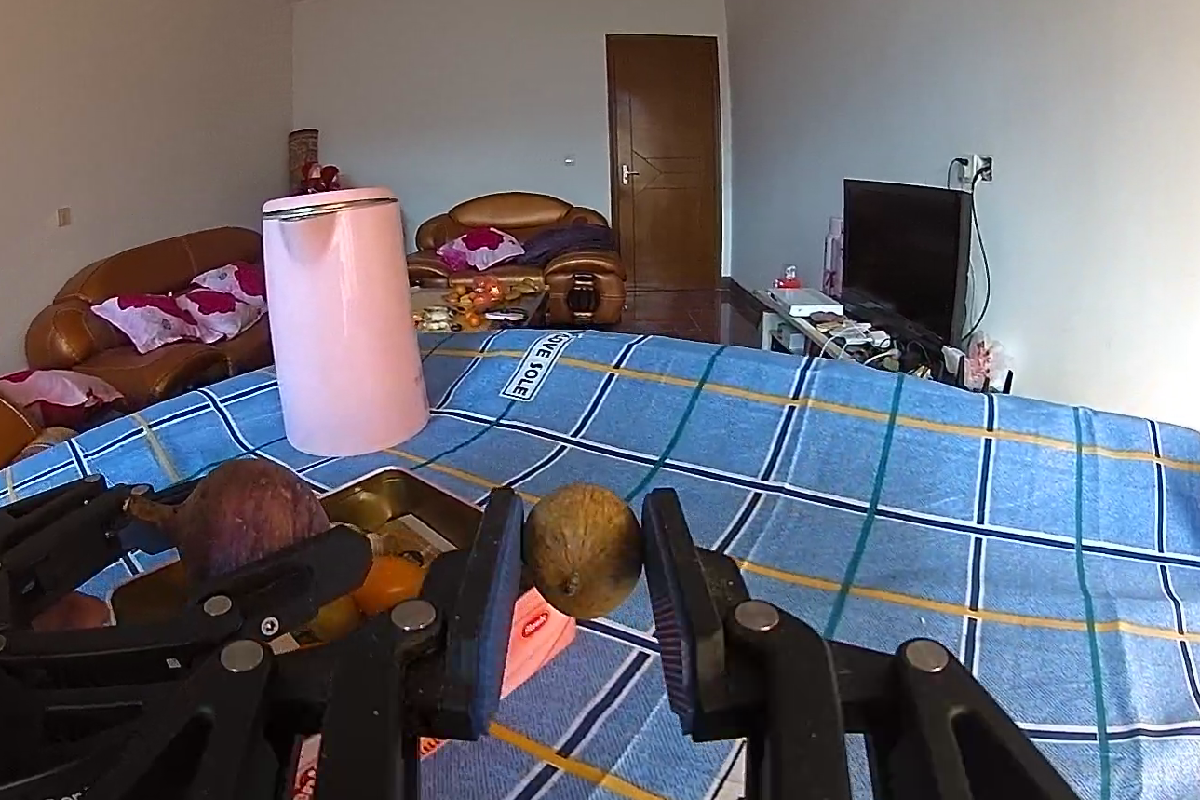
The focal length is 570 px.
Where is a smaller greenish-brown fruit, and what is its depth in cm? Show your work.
Pixel: (583, 541)
Opposite edges: (531, 577), (637, 524)
Size in pixels = √((637 − 531)² + (577 − 524)²) = 119 px
Actual size ≈ 2.5 cm
Distance from the camera = focal length × actual size ÷ size in pixels = 570 × 2.5 ÷ 119 = 12.0 cm
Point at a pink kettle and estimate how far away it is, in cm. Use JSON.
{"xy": [345, 348], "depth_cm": 43.3}
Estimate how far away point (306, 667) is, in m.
0.07
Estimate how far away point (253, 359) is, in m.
2.16
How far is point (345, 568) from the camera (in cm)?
13.4
